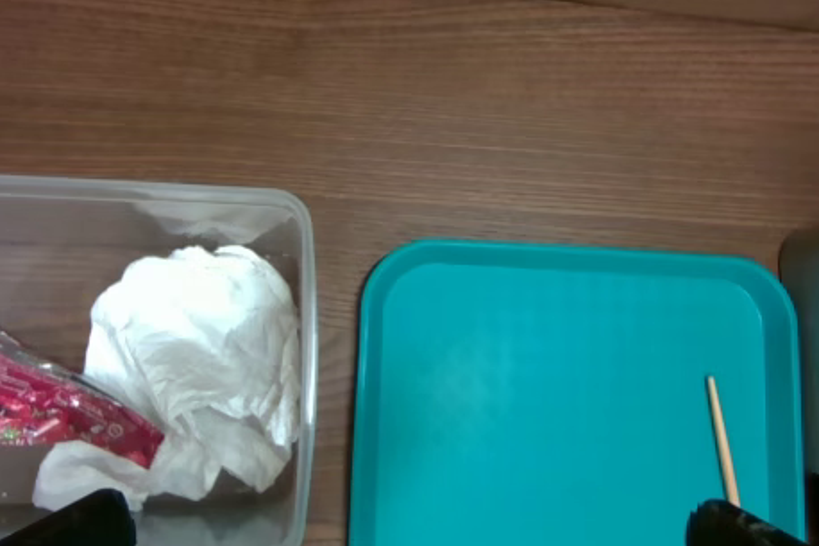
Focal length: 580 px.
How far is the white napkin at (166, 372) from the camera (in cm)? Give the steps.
Physical span ≈ 13.9 cm
Edge pixels: (166, 258), (166, 493)
Apparent span = 493 - 258 = 235 px
Distance = focal length · physical span / apparent span = 580 · 13.9 / 235 = 34.3 cm
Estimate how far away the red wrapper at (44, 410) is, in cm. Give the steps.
Physical span ≈ 4.6 cm
Edge pixels: (25, 444), (68, 370)
Apparent span = √((68 - 25)² + (444 - 370)²) = 86 px
Distance = focal length · physical span / apparent span = 580 · 4.6 / 86 = 31.0 cm
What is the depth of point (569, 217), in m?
0.416
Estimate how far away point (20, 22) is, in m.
0.381
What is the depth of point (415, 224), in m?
0.400
